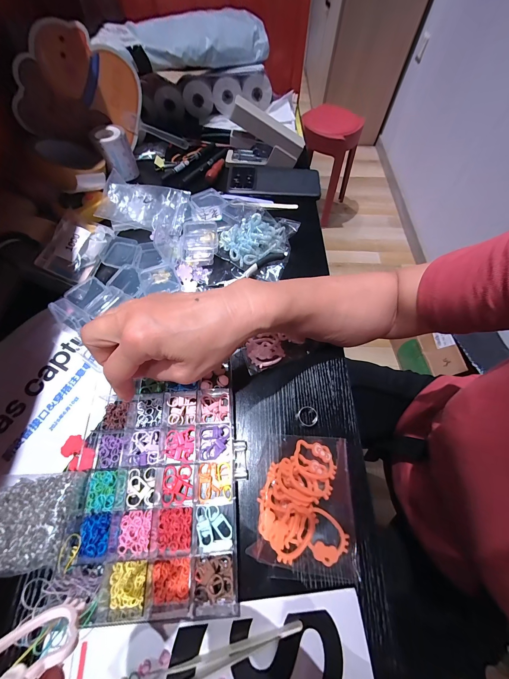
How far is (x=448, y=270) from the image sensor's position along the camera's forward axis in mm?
252

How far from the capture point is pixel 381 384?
1.763ft

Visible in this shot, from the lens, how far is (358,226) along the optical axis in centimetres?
139.8

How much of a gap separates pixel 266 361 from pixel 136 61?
51.1 centimetres

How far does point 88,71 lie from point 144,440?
531 mm

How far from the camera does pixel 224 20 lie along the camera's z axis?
43.2 cm

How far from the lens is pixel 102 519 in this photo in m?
0.23

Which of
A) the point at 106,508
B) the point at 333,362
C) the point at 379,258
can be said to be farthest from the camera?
the point at 379,258

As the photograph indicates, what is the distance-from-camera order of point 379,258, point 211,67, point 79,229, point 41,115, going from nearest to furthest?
point 79,229 < point 41,115 < point 211,67 < point 379,258

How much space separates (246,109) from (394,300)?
1.218 feet

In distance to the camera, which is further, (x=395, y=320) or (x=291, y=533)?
(x=395, y=320)

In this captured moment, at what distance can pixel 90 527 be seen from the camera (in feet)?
0.73

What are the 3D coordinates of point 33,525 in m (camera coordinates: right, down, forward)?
(-0.186, 0.157, 0.216)

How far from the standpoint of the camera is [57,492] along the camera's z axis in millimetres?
229

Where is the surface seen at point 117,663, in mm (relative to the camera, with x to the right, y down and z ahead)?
(-101, 239, 189)

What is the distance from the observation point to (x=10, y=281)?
0.30 metres

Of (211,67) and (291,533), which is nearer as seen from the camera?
(291,533)

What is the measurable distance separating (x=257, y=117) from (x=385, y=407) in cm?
56.7

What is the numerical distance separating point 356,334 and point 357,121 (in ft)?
3.93

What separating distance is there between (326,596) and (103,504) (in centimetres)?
20.4

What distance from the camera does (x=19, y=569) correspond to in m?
0.21

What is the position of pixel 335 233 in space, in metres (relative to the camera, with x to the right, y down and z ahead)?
(0.441, -0.577, 1.400)
